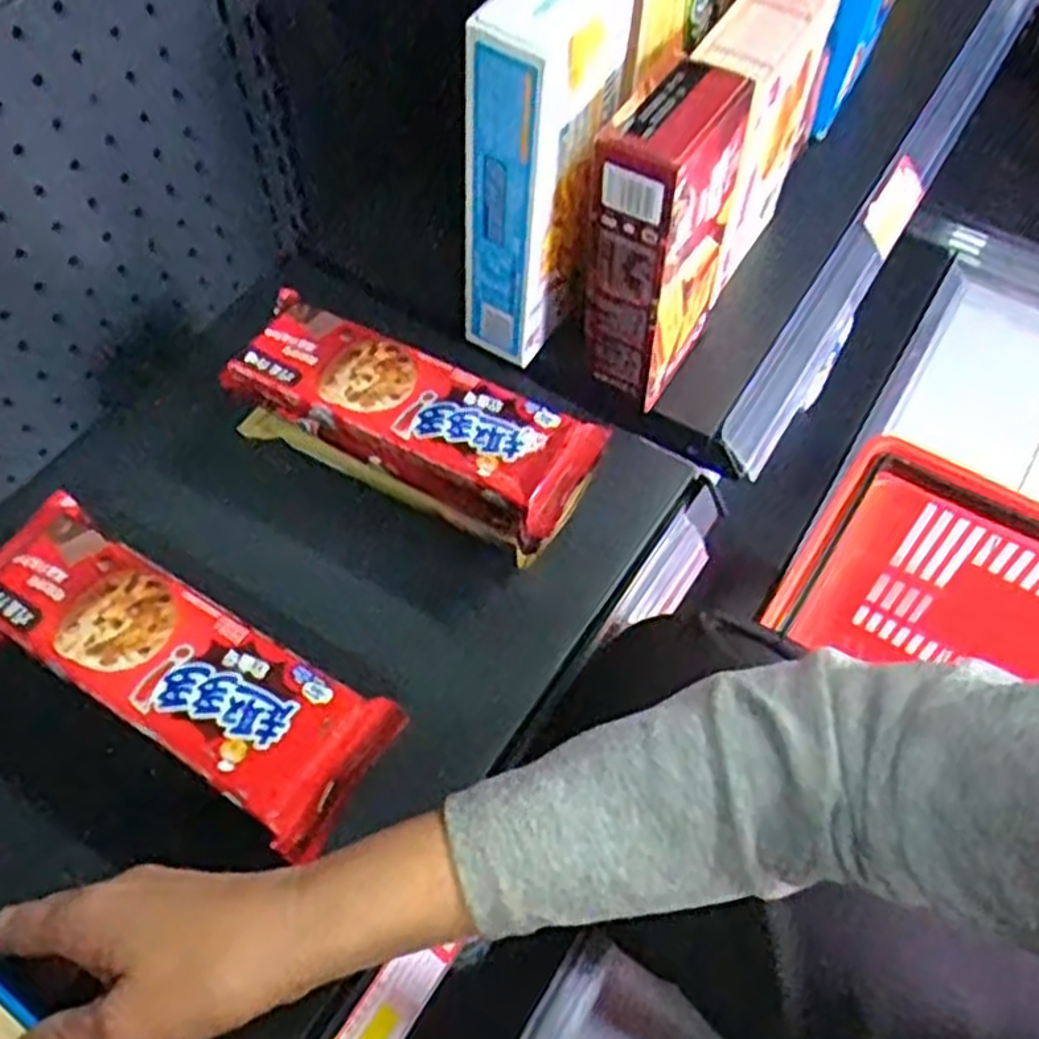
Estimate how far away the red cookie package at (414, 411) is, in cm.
55.8
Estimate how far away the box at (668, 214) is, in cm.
56.8
